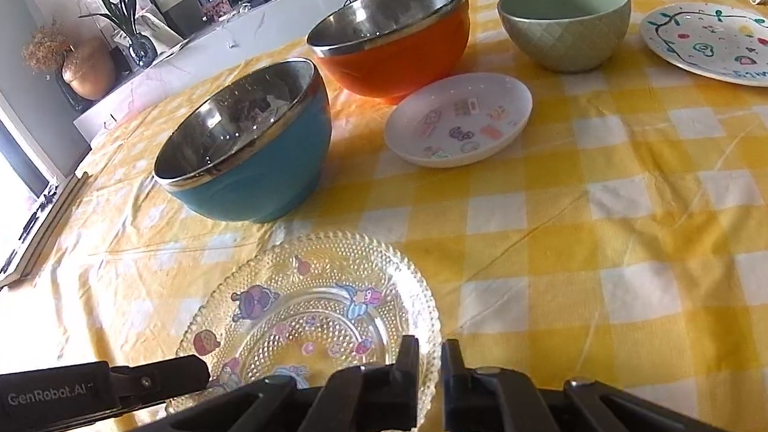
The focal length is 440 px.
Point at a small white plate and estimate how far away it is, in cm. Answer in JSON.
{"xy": [458, 122], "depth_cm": 27.0}
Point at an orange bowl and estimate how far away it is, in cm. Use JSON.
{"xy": [397, 40], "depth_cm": 24.9}
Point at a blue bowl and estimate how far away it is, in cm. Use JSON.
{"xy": [253, 151], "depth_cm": 20.5}
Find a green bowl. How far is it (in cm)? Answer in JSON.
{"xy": [566, 23], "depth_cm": 22.7}
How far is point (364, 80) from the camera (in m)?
0.28
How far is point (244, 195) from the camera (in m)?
0.22
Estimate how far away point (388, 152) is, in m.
0.28
